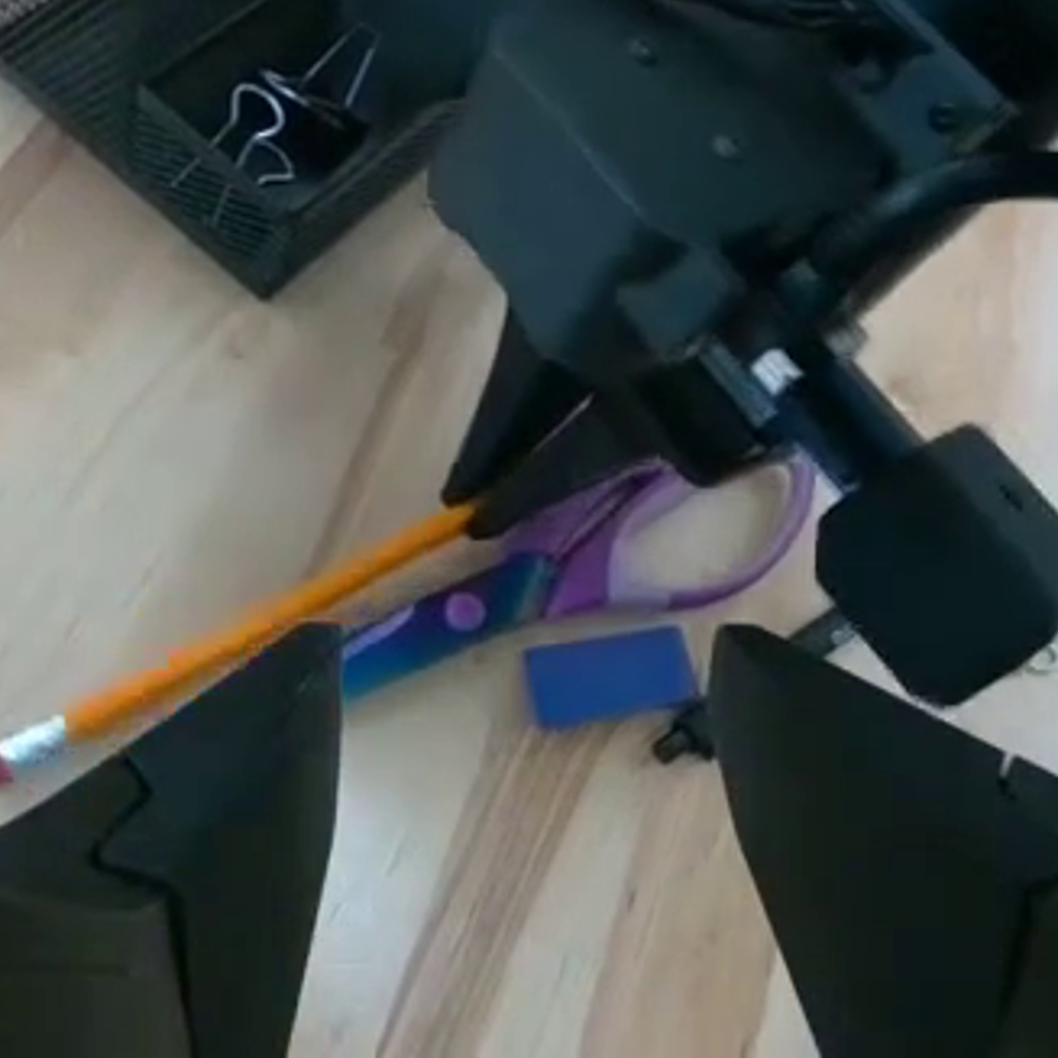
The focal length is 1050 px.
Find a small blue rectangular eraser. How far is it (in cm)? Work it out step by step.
Pixel: (606, 677)
Edges: (603, 637), (617, 720)
Apparent size = √((617 - 603)² + (720 - 637)²) = 84 px
Physical size ≈ 2.1 cm
Distance = focal length × physical size / apparent size = 1050 × 2.1 / 84 = 26.2 cm
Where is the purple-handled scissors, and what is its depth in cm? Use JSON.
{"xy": [639, 535], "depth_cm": 29.1}
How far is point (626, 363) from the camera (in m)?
0.156
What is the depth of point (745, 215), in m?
0.146
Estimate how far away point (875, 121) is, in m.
0.166
